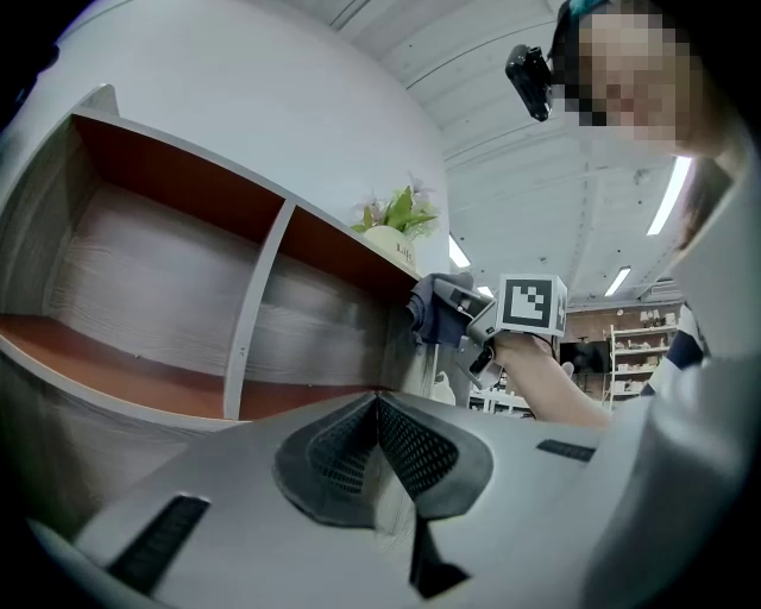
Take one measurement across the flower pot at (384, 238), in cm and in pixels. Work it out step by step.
Actual size: about 9.3 cm
Edge pixels: (374, 227), (414, 261)
Size in the image = sqrt((414 - 374)^2 + (261 - 227)^2) = 52 px
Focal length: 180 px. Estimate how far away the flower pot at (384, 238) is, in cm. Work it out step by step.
Distance from the camera = focal length * actual size / size in the image = 180 * 9.3 / 52 = 32.2 cm
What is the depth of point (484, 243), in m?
2.326
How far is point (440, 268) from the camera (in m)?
0.677
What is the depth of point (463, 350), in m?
0.239
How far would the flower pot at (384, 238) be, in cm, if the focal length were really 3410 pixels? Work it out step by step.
Distance from the camera = focal length * actual size / size in the image = 3410 * 9.3 / 52 = 609.9 cm
